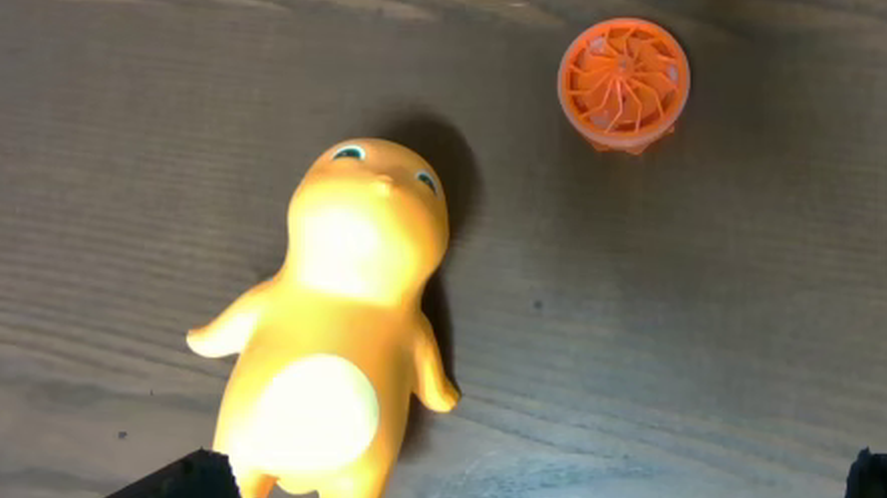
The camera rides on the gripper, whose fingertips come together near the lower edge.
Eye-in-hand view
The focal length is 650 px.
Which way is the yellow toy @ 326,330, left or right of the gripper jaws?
left

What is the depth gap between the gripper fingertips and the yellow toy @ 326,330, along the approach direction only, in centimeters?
12.1

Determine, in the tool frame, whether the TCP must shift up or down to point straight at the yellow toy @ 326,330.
down

